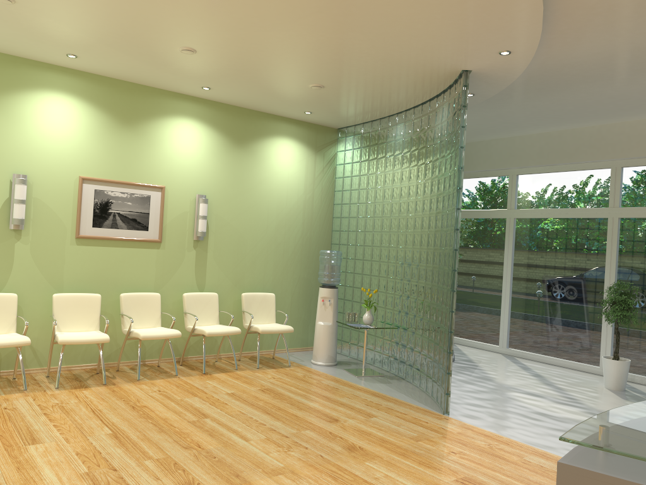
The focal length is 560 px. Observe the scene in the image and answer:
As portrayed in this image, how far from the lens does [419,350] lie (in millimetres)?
6451

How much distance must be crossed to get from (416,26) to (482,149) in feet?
17.6

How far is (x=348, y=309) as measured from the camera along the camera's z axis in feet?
26.4

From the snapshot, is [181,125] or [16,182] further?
[181,125]

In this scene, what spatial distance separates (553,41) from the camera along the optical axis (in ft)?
16.4

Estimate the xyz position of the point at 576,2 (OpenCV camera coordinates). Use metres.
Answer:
(1.91, -1.80, 4.20)

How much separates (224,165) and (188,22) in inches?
111

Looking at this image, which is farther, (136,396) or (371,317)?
(371,317)

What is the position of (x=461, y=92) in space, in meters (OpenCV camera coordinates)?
(1.36, -1.48, 5.51)

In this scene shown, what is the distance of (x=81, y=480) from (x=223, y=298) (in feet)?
13.1

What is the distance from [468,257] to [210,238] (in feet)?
15.4

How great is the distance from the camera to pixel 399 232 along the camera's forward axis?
7121 mm

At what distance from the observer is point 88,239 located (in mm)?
6356

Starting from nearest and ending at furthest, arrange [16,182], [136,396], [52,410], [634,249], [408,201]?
[52,410], [136,396], [16,182], [408,201], [634,249]

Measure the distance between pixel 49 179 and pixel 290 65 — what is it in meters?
2.91

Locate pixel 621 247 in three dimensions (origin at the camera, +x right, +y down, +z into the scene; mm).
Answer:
(4107, 65, 7691)

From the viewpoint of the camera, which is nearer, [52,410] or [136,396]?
[52,410]

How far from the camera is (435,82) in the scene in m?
5.89

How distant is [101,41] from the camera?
527 cm

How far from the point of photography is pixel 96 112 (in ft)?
20.9

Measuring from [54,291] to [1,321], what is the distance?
2.06 ft

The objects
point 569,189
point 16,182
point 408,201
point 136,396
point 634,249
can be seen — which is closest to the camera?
point 136,396

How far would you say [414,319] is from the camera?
6639 mm
